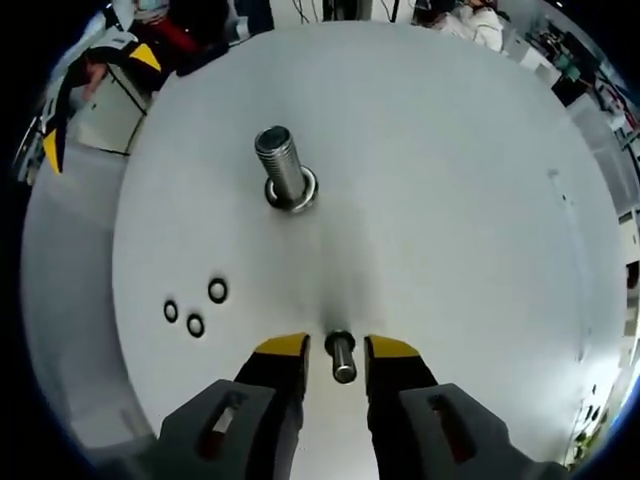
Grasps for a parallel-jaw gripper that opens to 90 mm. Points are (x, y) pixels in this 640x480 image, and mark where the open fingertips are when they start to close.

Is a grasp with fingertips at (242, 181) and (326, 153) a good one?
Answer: Yes

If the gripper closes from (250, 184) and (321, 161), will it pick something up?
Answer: Yes

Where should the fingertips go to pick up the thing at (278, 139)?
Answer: [[252, 185], [317, 159]]

